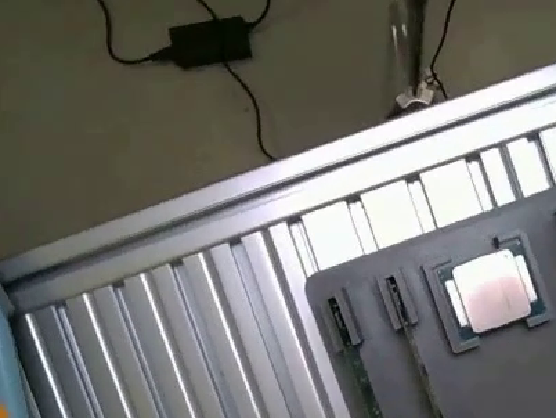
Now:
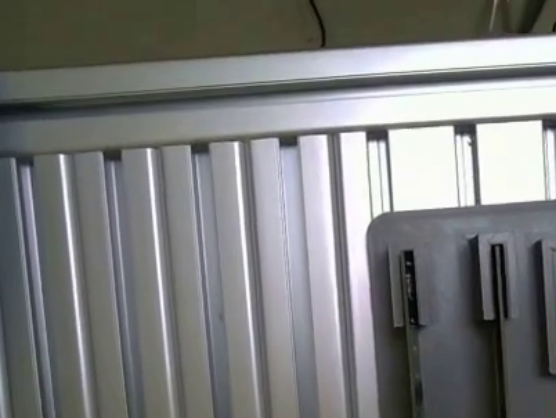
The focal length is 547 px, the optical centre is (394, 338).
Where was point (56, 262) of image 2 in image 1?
[98, 368]
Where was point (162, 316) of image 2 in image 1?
[181, 386]
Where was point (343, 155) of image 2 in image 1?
[275, 241]
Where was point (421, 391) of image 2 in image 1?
[370, 388]
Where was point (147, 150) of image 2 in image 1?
[140, 275]
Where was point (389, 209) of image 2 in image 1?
[317, 270]
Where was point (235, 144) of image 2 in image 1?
[199, 254]
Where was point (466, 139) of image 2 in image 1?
[358, 204]
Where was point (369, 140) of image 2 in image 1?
[291, 225]
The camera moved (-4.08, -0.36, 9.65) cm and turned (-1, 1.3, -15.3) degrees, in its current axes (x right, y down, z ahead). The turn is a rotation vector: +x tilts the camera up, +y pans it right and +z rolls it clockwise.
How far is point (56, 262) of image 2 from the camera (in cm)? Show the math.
In image 1: (98, 368)
Lens distortion: small
With the camera's turn undone = (98, 368) rotated by (1, -1.3, 15.3) degrees = (86, 277)
Disparity in x = 86 - 56 = 30 px
Pixels from centre = 86 - 394 = -308 px
Depth = (focal length * move right - pixels from centre * move ahead) / disparity = (547 * (-4.08) - (-308) * 9.65) / 30 = (-2231.76 - (-2972.2)) / 30 = 740.44 / 30 = 24.7 cm
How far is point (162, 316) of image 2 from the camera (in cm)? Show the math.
In image 1: (181, 386)
Lens distortion: small
With the camera's turn undone = (181, 386) rotated by (1, -1.3, 15.3) degrees = (163, 317)
Disparity in x = 163 - 162 = 1 px, too small to triangulate
Estimated depth ~ 25.1 cm
